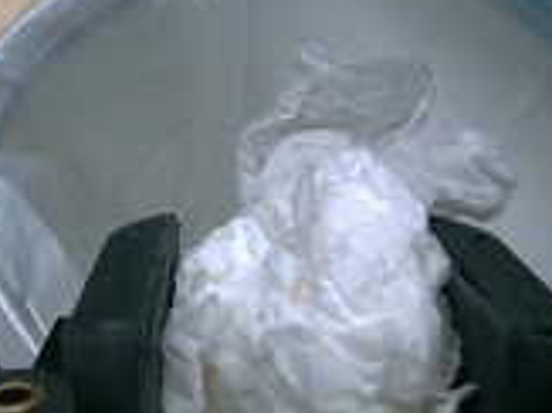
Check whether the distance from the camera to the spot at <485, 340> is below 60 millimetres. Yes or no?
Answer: no
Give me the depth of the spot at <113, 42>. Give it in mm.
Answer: roughly 251 millimetres
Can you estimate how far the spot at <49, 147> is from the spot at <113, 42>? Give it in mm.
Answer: roughly 42 millimetres
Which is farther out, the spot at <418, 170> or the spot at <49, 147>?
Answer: the spot at <49, 147>
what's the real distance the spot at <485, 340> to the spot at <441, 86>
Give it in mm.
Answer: roughly 240 millimetres
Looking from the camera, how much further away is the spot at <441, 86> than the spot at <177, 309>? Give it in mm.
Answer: roughly 220 millimetres
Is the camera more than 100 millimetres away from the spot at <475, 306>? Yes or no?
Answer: no
